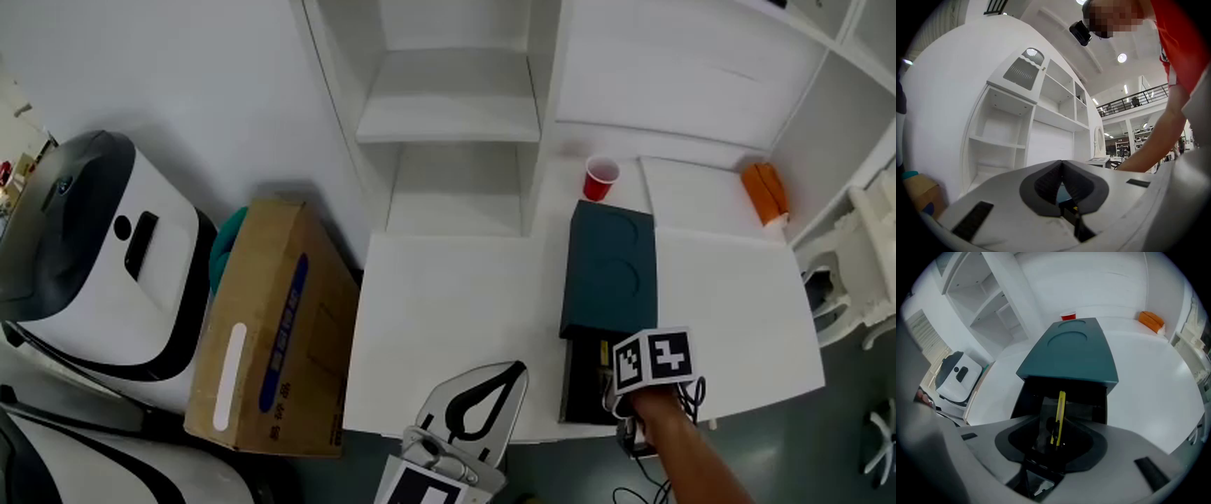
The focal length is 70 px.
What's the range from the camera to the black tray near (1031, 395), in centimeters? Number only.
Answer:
14.1
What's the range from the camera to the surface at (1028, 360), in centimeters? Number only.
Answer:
12.8
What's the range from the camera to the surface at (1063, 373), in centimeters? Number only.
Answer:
9.0
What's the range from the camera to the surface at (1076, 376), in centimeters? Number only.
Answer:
8.2
